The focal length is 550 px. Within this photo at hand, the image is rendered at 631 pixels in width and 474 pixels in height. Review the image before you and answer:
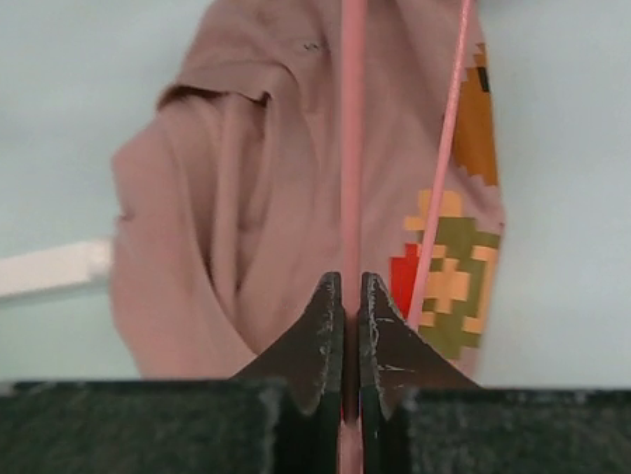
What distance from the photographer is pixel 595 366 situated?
243mm

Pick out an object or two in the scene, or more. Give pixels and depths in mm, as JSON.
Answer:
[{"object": "shirt", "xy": [257, 191], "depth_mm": 282}]

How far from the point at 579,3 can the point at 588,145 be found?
81 mm

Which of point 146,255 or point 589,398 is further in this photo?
point 146,255

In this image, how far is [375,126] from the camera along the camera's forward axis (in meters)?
0.293

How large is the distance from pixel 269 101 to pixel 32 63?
31.7cm

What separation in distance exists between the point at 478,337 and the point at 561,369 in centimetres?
4.1

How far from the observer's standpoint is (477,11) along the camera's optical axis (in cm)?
30.6

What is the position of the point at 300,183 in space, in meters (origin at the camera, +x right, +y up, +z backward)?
(-0.007, 0.027, -0.279)

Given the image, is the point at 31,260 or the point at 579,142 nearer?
the point at 579,142

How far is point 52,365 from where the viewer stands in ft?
1.340

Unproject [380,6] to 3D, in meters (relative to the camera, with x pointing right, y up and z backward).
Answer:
(0.037, 0.131, -0.306)

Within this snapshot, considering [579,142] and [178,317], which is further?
[178,317]

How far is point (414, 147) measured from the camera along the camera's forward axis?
28.0 centimetres

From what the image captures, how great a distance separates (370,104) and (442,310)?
0.118m

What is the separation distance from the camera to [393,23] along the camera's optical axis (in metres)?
0.301

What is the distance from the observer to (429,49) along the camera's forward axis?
280 mm

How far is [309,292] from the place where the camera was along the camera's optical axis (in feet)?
0.878
